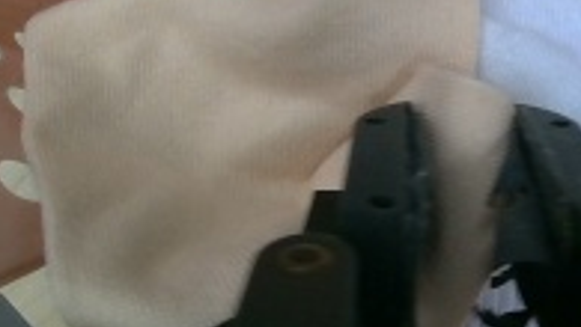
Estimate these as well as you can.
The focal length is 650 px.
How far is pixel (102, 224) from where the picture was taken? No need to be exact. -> ~10 centimetres
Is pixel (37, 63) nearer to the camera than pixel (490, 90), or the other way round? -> pixel (490, 90)
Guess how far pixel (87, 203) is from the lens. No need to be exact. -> ~10 centimetres
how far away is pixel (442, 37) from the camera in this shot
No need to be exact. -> ~11 centimetres
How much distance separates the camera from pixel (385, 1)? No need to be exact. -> ~11 centimetres
